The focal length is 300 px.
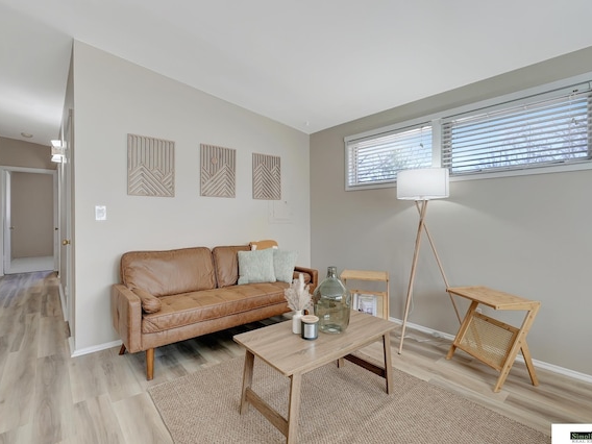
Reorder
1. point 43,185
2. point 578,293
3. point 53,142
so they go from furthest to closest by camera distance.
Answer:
point 43,185 > point 53,142 > point 578,293

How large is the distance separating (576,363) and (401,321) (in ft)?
4.77

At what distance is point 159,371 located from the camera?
237cm

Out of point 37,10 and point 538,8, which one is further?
point 37,10

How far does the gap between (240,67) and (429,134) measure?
206 centimetres

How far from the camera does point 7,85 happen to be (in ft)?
11.7

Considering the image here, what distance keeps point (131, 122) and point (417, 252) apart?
3044 mm

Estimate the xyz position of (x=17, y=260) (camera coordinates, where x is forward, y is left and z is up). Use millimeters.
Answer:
(7610, 7131, -972)

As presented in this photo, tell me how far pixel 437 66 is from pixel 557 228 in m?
1.65

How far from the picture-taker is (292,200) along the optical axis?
437cm

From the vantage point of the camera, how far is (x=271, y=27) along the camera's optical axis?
7.67 ft

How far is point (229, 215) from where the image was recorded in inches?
146

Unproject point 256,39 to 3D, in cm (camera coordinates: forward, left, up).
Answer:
(249, 33, 152)

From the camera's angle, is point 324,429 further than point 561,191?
No

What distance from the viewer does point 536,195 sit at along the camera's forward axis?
246 centimetres

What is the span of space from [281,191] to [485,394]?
311 centimetres

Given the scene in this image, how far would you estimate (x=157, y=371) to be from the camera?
2367 mm

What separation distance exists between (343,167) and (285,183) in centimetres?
86

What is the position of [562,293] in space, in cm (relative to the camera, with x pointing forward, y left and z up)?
(235, -208, -56)

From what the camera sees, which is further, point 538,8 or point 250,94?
point 250,94

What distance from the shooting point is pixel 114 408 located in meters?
1.89

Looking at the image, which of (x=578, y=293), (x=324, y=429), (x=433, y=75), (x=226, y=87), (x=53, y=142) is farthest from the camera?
(x=53, y=142)

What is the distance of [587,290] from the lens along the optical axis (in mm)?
2241
